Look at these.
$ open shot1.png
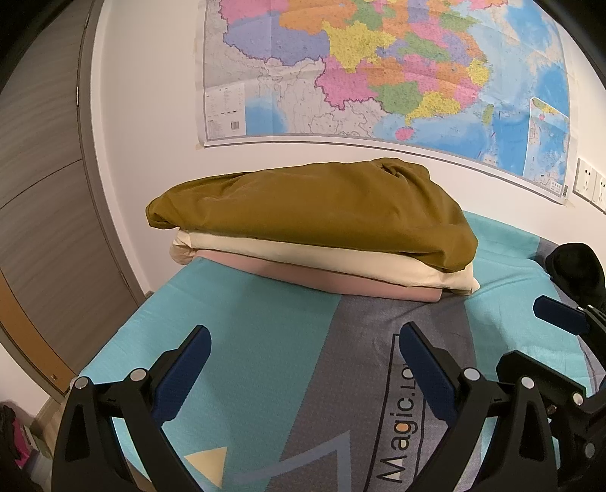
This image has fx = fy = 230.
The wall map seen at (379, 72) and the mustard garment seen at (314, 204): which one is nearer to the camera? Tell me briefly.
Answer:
Pretty sure it's the mustard garment.
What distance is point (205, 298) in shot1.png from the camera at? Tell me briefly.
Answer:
Point (205, 298) in shot1.png sits about 26.0 cm away.
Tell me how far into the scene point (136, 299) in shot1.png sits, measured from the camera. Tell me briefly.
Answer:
Maybe 111.4 cm.
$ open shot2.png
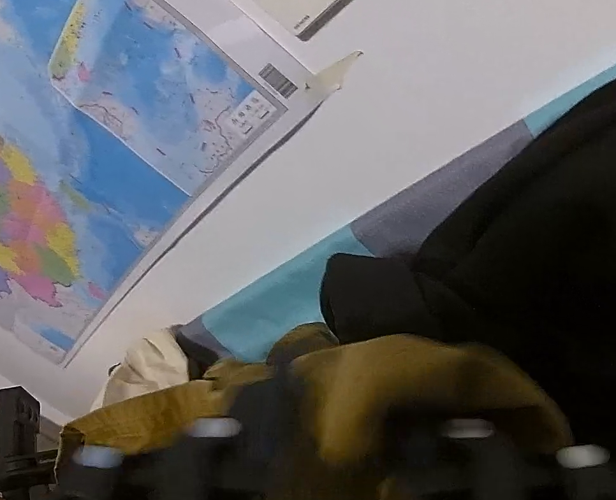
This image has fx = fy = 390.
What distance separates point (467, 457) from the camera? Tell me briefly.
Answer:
6.8 cm from the camera.
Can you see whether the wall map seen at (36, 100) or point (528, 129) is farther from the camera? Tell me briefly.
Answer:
The wall map seen at (36, 100) is the farther one.
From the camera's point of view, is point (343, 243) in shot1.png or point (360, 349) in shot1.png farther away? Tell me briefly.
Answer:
Point (343, 243) in shot1.png is deeper.
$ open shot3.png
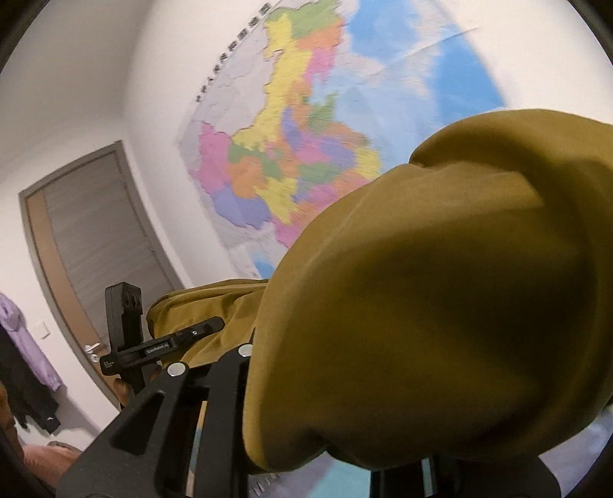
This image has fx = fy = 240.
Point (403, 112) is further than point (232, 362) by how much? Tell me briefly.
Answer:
Roughly 24.1 cm farther from the camera.
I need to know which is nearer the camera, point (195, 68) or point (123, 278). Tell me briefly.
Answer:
Point (195, 68) sits closer.
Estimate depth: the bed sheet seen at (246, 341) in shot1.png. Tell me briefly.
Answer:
Its depth is about 21.3 cm.
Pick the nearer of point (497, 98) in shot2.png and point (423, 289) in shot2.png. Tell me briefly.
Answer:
Point (423, 289) in shot2.png sits closer.
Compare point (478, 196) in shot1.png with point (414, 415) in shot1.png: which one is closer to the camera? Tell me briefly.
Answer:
The closer one is point (414, 415) in shot1.png.
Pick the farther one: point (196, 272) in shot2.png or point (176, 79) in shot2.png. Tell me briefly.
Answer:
Point (196, 272) in shot2.png, by depth.
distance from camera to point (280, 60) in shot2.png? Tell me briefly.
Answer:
Approximately 22.3 cm.
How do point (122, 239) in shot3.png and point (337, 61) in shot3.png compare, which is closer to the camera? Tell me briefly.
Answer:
Point (337, 61) in shot3.png is closest.
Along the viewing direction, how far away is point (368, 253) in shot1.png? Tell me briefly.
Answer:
Its depth is about 24.4 cm.
